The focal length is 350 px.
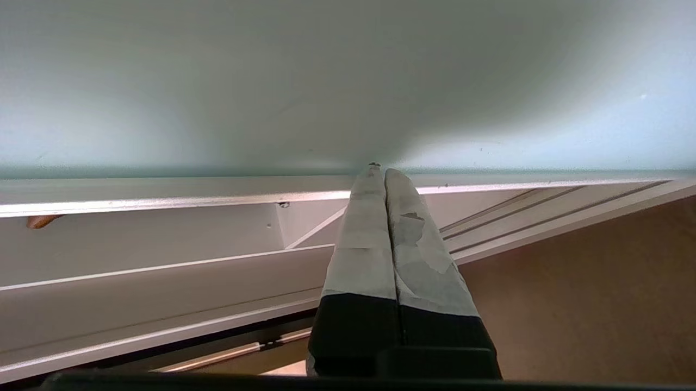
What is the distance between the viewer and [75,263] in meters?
0.526

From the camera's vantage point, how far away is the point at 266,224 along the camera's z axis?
711mm

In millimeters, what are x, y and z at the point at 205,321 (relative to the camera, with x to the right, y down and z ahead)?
(-251, 211, 609)

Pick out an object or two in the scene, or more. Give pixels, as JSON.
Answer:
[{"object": "sliding wardrobe door", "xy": [327, 82]}]

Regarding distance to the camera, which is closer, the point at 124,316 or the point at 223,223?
the point at 124,316

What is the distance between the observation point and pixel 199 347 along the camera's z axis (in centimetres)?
73.4

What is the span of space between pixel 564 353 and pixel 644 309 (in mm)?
196

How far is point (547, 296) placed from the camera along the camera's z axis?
79.8 cm

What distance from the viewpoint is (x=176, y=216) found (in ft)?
2.060

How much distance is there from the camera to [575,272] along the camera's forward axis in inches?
29.53

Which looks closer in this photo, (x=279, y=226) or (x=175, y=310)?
(x=175, y=310)

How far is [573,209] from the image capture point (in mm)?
681

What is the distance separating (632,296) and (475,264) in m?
0.351

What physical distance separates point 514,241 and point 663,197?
0.910 feet

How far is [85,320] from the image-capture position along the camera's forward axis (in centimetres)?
52.2

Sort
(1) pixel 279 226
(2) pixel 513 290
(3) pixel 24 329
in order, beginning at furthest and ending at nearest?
(2) pixel 513 290, (1) pixel 279 226, (3) pixel 24 329

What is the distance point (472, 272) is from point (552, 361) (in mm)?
267

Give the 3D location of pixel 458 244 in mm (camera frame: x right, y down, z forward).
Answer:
(284, 117, 913)
